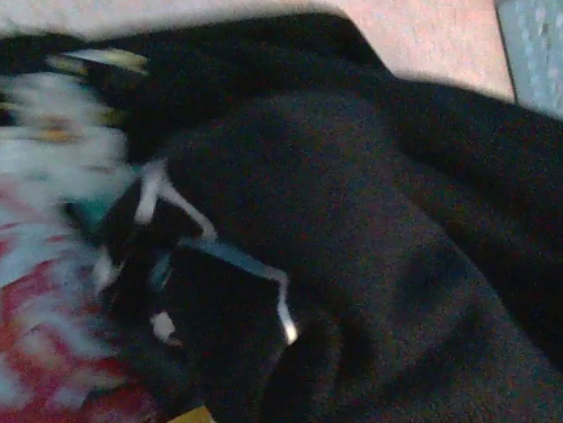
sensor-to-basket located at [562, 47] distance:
0.523 metres
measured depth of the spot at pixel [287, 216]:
0.074 metres
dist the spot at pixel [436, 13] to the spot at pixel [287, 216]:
0.440 metres
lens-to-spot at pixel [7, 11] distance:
0.186 metres
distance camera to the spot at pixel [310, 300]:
0.069 metres
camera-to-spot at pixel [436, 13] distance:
0.460 metres
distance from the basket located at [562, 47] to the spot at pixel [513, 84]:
0.052 metres
